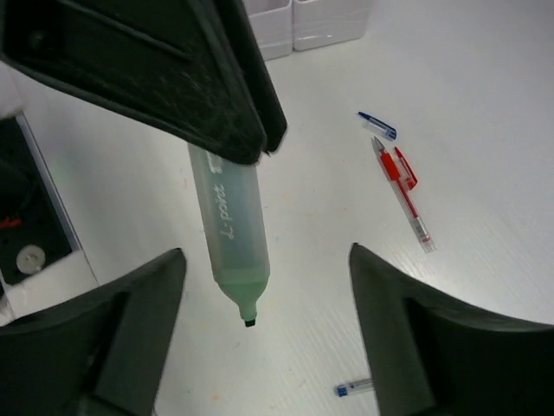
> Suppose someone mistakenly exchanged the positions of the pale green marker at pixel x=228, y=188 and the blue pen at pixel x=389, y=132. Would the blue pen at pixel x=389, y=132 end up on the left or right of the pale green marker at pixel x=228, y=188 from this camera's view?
Left.
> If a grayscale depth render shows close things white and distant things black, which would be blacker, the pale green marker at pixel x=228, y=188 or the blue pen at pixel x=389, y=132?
The blue pen.
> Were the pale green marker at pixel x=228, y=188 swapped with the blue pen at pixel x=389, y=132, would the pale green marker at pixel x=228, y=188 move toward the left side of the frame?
No.
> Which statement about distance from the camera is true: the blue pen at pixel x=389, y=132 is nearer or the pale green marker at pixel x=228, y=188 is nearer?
The pale green marker is nearer.
